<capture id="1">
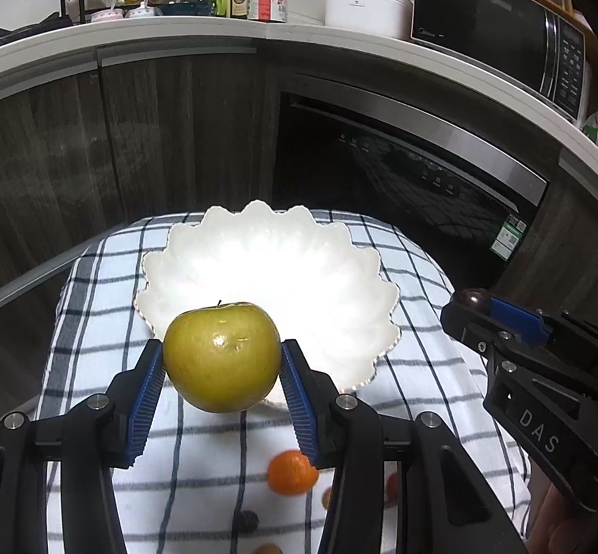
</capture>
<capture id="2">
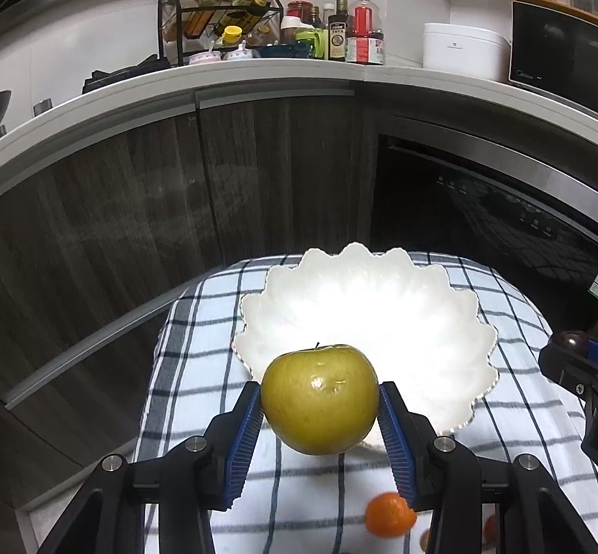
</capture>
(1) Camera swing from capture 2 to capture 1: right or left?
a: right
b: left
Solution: a: right
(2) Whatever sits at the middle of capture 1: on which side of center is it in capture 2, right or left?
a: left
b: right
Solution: b: right
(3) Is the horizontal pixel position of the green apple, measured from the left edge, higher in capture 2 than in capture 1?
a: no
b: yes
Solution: b: yes
